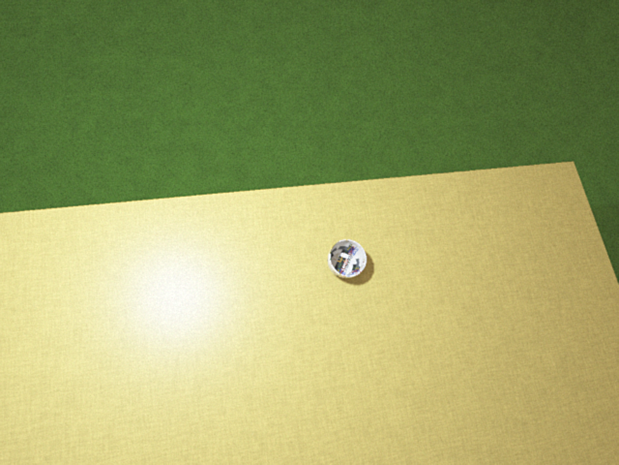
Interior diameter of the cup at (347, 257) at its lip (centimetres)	7.3cm
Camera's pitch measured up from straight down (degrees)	20 degrees
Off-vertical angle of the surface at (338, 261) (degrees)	90 degrees
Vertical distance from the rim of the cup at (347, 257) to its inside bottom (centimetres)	5.3cm
